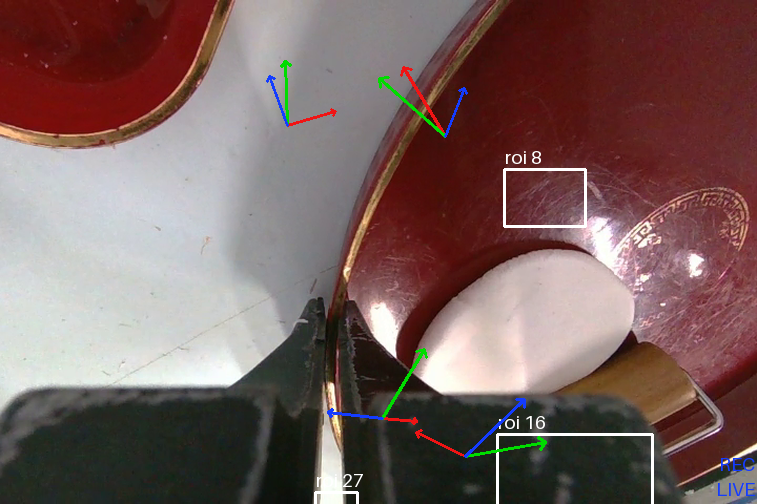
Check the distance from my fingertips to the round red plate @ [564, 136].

Approx. 9 cm.

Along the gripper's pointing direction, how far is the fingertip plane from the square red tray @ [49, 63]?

Approx. 1 cm.

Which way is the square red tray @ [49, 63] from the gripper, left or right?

Left.

